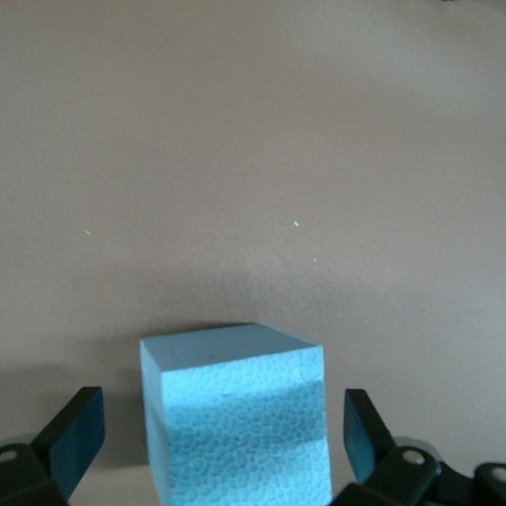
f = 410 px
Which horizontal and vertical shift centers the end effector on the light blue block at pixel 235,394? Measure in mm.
right 6, up 19

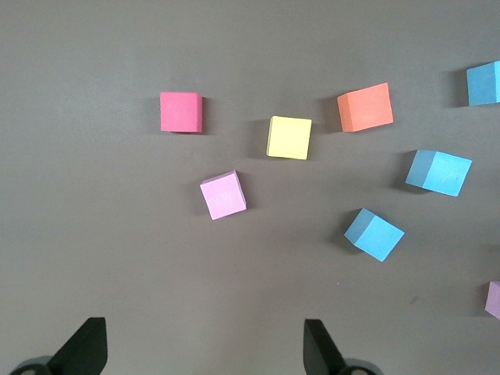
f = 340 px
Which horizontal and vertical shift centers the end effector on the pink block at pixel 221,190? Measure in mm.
right 3, up 62

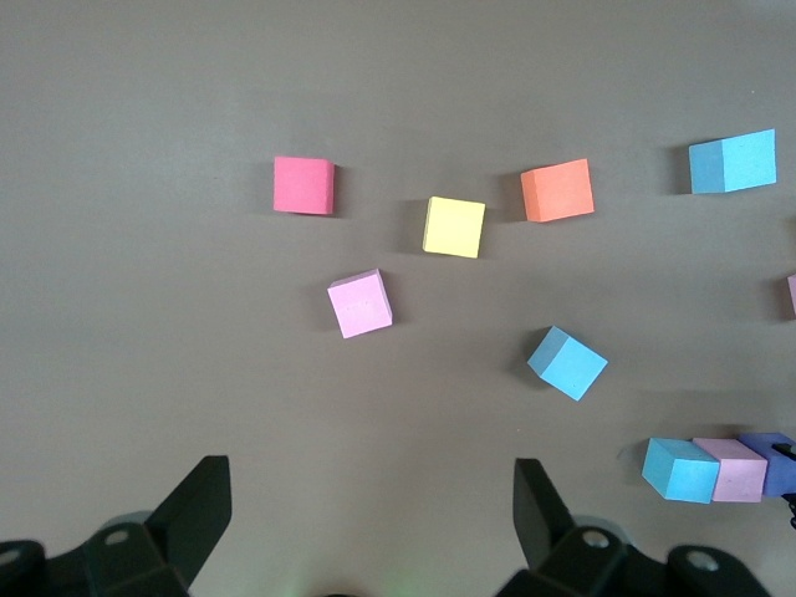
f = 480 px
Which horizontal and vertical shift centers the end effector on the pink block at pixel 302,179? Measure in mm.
left 101, up 167

